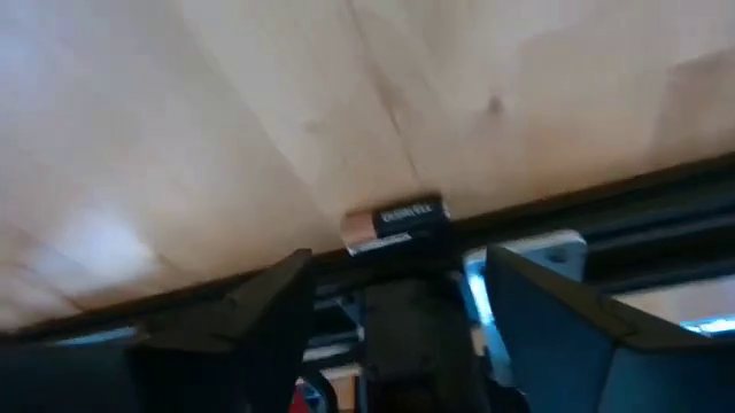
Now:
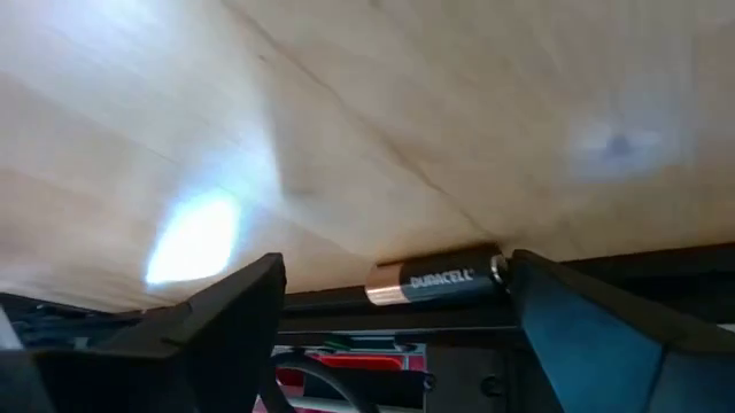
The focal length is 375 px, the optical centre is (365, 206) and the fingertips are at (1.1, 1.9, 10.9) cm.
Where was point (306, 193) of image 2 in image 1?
[316, 131]
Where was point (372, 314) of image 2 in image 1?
[333, 272]
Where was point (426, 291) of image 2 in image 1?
[392, 237]
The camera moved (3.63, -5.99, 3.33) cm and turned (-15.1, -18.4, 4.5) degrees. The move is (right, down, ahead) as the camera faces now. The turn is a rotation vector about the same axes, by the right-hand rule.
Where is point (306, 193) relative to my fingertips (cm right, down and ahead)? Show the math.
Same point in image 1: (316, 131)
Lens distortion: small
Without the rotation = (316, 131) rotated by (15.1, 18.4, -4.5) degrees = (429, 18)
Parallax in y = 18 - 193 = -175 px
Pixels from centre = 18 - 206 = -188 px
Depth = (focal length × move down - pixels from centre × move ahead) / parallax = (375 × (-5.99) - (-188) × 3.33) / (-175) = (-2246.25 - (-626.04)) / (-175) = -1620.21 / (-175) = 9.3 cm
Right of the camera = (x - centre x) × depth / focal length = (306 - 365) × 9.3 / 375 = -1.5 cm
Down from the camera = (y - centre y) × depth / focal length = (193 - 206) × 9.3 / 375 = -0.3 cm
From the fingertips = (right, down, depth) - fingertips = (-1.5, -0.3, 9.3) - (1.1, 1.9, 10.9) = (-2.6, -2.2, -1.6) cm
Between the fingers? no
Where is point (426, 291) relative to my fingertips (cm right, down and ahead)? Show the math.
Same point in image 1: (392, 237)
Lens distortion: small
Without the rotation = (392, 237) rotated by (15.1, 18.4, -4.5) degrees = (521, 127)
Parallax in y = 127 - 291 = -164 px
Pixels from centre = 127 - 206 = -79 px
Depth = (focal length × move down - pixels from centre × move ahead) / parallax = (375 × (-5.99) - (-79) × 3.33) / (-164) = (-2246.25 - (-263.07)) / (-164) = -1983.18 / (-164) = 12.1 cm
Right of the camera = (x - centre x) × depth / focal length = (426 - 365) × 12.1 / 375 = 2.0 cm
Down from the camera = (y - centre y) × depth / focal length = (291 - 206) × 12.1 / 375 = 2.7 cm
From the fingertips = (right, down, depth) - fingertips = (2.0, 2.7, 12.1) - (1.1, 1.9, 10.9) = (0.9, 0.8, 1.2) cm
Between the fingers? maybe
